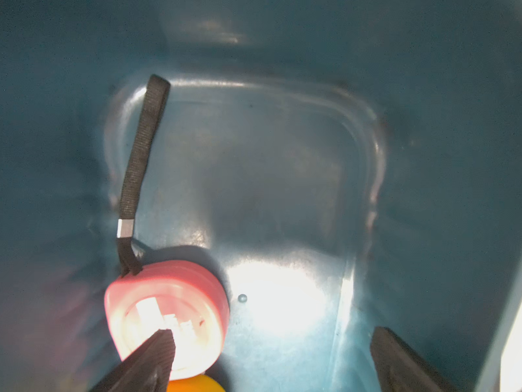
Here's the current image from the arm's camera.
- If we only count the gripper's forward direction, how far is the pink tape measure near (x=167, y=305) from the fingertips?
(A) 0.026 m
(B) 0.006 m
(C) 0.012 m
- (A)
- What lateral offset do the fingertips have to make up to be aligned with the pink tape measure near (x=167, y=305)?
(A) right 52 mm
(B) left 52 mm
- (B)
